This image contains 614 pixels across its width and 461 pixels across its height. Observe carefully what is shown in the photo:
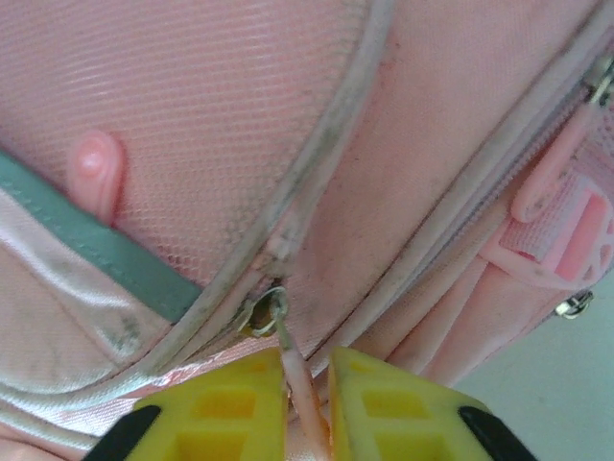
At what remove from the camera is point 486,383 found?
16.7 cm

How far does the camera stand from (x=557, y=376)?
0.532ft

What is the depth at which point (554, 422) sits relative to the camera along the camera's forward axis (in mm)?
164

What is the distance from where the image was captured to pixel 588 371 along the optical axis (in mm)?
160

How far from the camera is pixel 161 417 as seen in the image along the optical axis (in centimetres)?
6.4

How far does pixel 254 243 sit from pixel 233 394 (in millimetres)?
34

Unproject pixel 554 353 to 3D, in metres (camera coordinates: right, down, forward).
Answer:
(0.109, 0.054, 0.162)

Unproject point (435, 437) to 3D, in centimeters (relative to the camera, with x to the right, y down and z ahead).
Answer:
(2.2, 3.5, 6.2)

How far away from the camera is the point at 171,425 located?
0.063 metres

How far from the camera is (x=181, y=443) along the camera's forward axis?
0.203 feet

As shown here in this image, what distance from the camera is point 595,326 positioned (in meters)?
0.159

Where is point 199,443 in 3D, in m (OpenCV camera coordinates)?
(-0.018, 0.035, 0.062)

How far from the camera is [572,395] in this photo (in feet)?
0.530

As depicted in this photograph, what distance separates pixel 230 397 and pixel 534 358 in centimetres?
14.8
